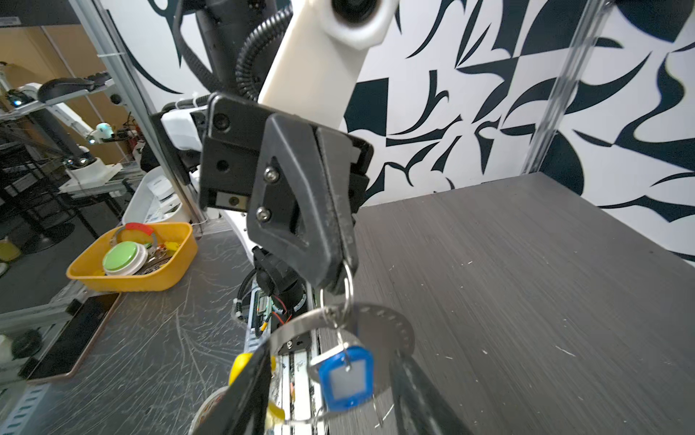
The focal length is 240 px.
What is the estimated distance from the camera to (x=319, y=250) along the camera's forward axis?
0.087m

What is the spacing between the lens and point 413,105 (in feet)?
2.052

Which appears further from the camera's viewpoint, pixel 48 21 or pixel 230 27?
pixel 48 21

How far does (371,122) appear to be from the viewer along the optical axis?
636 mm

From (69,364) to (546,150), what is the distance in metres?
1.226

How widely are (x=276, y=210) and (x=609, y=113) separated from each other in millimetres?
841

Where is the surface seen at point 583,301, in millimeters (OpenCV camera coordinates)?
(445, 133, 429)

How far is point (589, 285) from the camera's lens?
0.449 meters

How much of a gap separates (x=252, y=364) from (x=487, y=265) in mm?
552

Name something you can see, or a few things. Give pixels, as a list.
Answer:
- keyring [297,325]

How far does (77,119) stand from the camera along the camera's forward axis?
33.40 inches

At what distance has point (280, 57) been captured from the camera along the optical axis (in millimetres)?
122

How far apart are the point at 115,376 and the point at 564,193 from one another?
105.6cm

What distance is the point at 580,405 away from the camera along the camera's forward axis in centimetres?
32.6

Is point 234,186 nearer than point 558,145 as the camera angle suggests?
Yes

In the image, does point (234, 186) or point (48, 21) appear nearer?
point (234, 186)

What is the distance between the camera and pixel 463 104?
25.32 inches

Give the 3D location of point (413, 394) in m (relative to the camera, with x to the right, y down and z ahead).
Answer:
(0.023, 0.046, 0.069)
